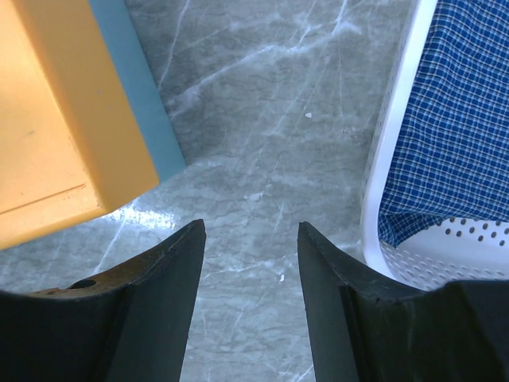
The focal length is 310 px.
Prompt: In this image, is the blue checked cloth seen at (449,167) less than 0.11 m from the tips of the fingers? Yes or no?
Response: no

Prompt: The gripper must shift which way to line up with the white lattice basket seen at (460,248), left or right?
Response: right

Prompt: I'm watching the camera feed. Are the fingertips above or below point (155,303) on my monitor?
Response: above

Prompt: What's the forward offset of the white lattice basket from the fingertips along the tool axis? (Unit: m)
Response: 0.06 m

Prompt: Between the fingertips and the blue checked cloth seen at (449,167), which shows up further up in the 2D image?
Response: the blue checked cloth seen at (449,167)

